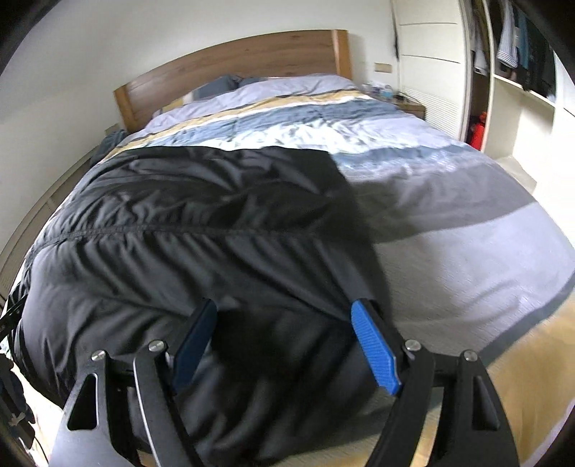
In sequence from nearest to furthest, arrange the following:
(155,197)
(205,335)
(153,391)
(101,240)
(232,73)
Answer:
(153,391) < (205,335) < (101,240) < (155,197) < (232,73)

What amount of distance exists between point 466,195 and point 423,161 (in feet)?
0.42

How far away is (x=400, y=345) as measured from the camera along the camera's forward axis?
2.77 inches

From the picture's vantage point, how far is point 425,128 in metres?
0.54

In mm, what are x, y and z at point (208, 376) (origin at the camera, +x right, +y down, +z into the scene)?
(-39, 68, 92)

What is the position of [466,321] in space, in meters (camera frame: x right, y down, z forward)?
(0.191, 0.084, 0.163)

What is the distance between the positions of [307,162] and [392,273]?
151 mm

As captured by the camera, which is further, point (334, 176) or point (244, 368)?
point (334, 176)

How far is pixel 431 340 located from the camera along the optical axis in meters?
0.16

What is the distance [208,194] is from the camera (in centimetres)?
15.8

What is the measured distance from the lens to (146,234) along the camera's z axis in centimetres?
13.0

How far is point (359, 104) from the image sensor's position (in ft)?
2.60

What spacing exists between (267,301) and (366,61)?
197.2 centimetres

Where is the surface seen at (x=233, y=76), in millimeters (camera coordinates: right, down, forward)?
(-363, -1176, 1222)

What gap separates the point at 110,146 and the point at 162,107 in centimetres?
50.5

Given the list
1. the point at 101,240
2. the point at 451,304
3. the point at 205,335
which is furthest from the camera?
the point at 451,304

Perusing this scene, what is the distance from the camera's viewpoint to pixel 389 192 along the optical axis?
0.31 metres

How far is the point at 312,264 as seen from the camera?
0.13 meters

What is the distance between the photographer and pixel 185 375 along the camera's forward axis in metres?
0.07

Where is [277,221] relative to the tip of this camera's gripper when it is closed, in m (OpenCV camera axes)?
(-0.006, -0.050, 0.014)

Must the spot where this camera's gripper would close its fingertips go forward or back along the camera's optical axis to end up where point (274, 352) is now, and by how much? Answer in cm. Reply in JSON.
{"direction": "back", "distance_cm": 2.8}

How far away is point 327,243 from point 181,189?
0.12 m

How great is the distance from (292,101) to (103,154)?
1437mm

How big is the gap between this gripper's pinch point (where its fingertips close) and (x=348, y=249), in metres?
0.05

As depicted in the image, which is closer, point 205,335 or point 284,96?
point 205,335

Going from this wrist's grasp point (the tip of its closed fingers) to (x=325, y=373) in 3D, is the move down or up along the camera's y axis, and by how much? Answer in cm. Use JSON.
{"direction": "down", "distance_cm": 3.1}

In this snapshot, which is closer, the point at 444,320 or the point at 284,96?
the point at 444,320
